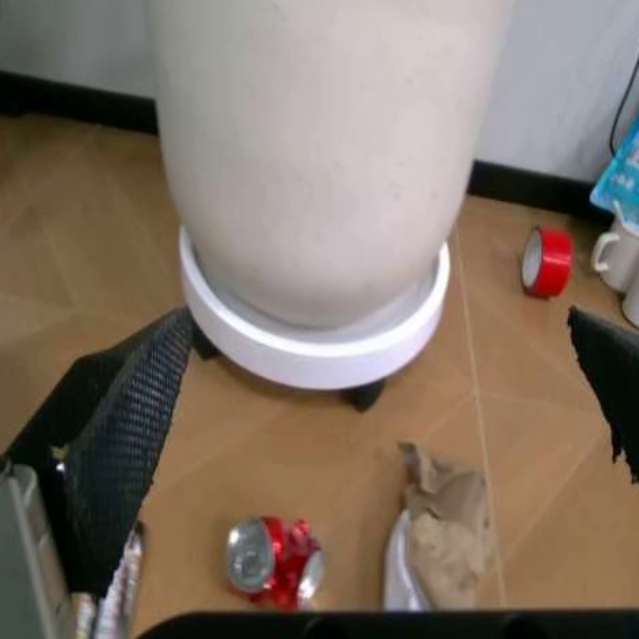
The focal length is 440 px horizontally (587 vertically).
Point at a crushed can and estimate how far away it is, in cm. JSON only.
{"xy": [275, 563], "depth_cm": 42.7}
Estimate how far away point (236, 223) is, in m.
0.454
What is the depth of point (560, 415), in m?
0.639
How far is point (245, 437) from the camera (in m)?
0.565
